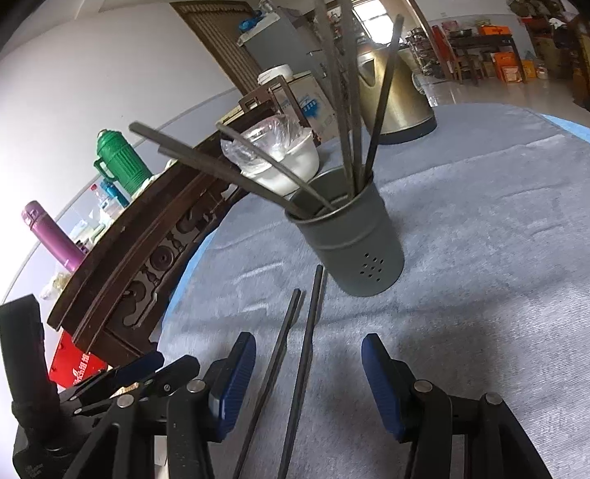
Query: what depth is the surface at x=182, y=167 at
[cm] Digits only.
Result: 57.7
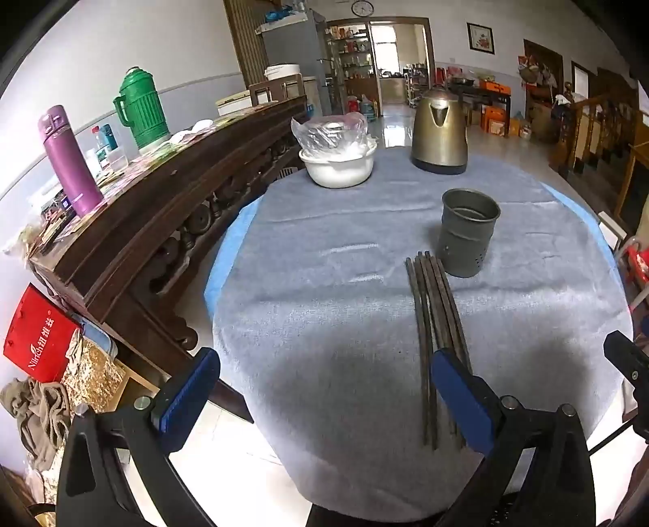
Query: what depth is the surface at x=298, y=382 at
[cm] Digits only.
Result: 21.7
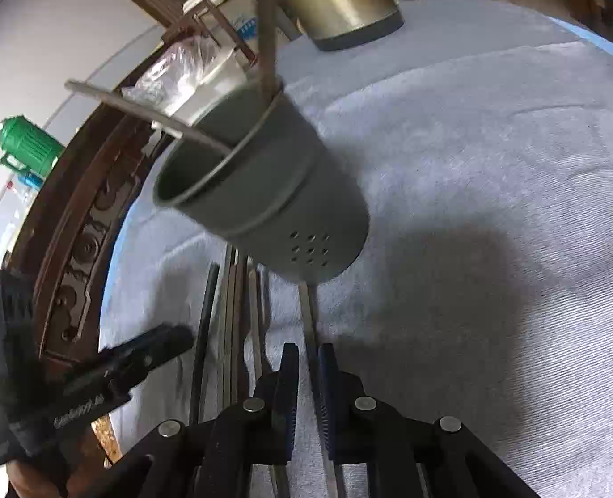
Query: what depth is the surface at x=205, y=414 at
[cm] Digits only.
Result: 16.3
